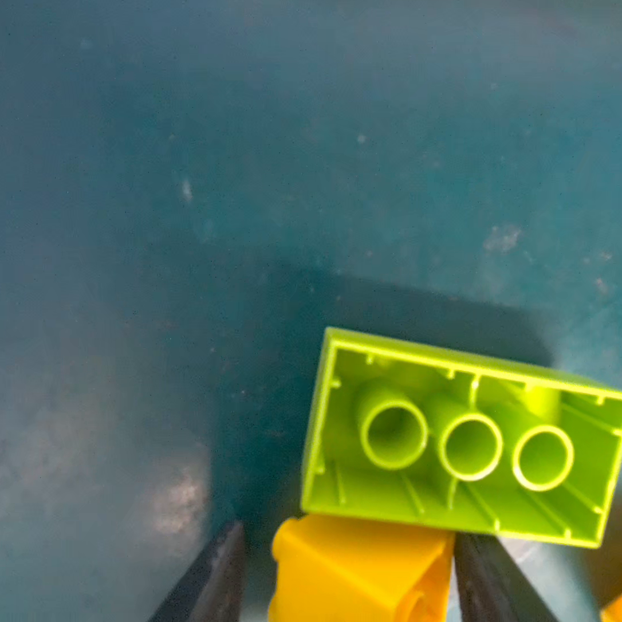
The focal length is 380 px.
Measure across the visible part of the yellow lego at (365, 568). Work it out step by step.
Actual size ≈ 3.8 cm
Edges: (278, 568), (450, 568)
Size in pixels = 450 − 278 = 172 px
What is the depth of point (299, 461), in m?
0.10
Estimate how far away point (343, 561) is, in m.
0.08
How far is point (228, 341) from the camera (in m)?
0.09
